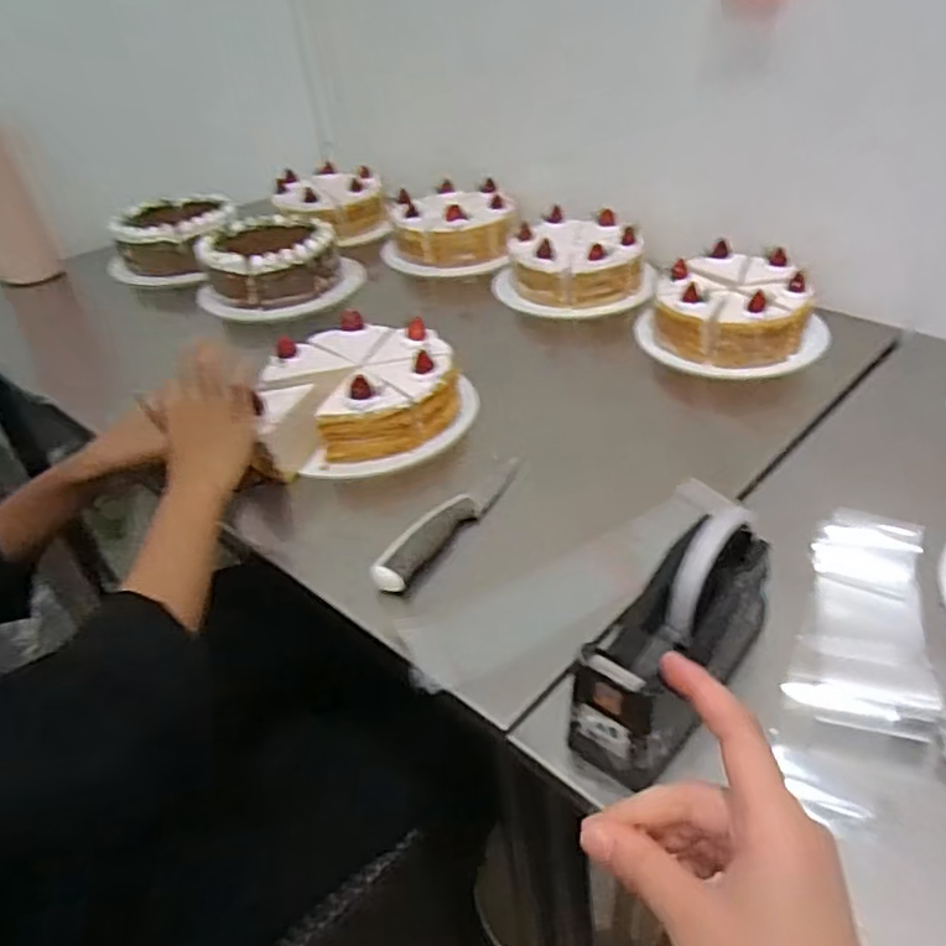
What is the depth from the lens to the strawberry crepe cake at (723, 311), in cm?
84.8
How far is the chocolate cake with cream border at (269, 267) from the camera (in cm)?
99.4
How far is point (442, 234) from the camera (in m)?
1.052
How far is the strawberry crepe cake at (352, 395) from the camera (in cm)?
72.6
